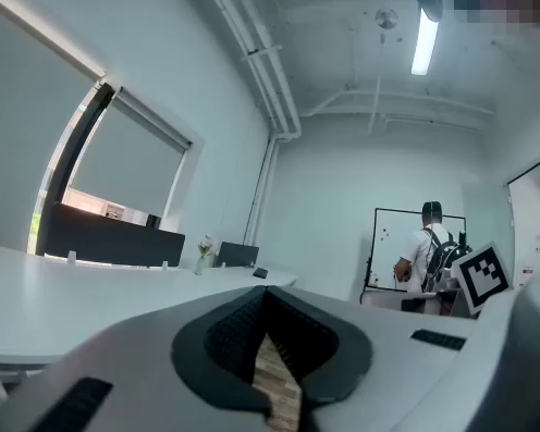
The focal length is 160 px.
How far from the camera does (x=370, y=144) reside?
2.190m

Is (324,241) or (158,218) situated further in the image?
(324,241)

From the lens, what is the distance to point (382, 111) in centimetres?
187.2

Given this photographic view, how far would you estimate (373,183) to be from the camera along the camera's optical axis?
2068 mm

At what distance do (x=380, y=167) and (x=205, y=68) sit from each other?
8.035ft

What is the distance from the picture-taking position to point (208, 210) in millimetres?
1378

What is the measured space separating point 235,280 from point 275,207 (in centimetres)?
137.3

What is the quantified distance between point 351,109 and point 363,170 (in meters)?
0.991

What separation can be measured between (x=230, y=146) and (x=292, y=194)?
1168mm

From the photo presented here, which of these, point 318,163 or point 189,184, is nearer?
point 189,184

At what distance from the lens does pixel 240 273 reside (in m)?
1.449

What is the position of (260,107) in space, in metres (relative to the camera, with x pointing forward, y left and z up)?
(1.939, 0.116, 1.460)

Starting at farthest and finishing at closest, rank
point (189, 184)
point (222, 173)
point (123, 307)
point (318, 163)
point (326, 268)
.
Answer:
point (318, 163) → point (326, 268) → point (222, 173) → point (189, 184) → point (123, 307)

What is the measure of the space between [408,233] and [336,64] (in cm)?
236.9

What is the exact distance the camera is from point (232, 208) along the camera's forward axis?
1.722m

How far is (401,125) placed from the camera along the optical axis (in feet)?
6.876

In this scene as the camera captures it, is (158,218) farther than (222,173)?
No

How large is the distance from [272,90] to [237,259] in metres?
1.951

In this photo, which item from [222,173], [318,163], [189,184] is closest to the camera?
[189,184]

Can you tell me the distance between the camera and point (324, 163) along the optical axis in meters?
2.326

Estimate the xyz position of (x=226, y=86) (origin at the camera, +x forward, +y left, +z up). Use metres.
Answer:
(1.295, 0.409, 1.254)

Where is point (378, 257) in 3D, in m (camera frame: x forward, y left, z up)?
(1.601, -1.181, -0.459)

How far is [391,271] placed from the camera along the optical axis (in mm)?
1514
